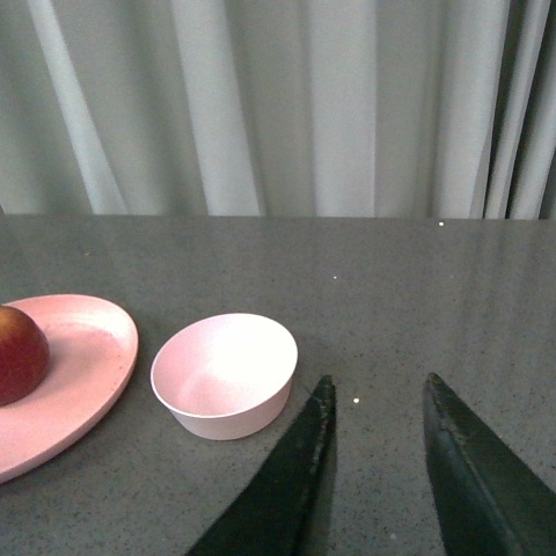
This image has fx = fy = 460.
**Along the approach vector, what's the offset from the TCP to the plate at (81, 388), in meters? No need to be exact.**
0.23 m.

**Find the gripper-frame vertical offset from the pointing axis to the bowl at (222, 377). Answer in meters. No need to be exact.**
Down by 0.22 m.

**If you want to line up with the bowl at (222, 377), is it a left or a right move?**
Left.

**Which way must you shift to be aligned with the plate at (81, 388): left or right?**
Left.

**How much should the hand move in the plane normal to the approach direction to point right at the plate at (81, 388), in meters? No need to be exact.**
Left by 0.24 m and down by 0.22 m.

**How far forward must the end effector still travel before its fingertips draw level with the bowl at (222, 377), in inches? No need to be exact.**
10 in.

